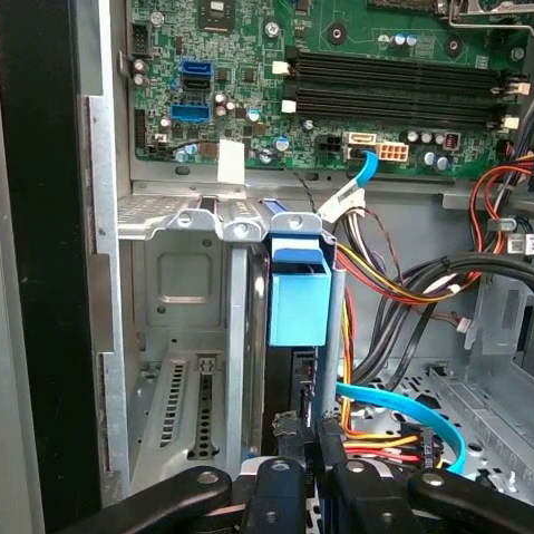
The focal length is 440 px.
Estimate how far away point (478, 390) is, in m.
0.32
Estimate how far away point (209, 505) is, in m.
0.10
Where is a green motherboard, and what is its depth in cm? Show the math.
Pixel: (281, 77)
Opposite edges: (134, 89), (512, 89)
Size in pixels = 512 − 134 = 378 px
Real size ≈ 23.1 cm
Distance from the camera = focal length × real size ÷ size in pixels = 440 × 23.1 ÷ 378 = 26.9 cm
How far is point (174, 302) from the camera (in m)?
0.31
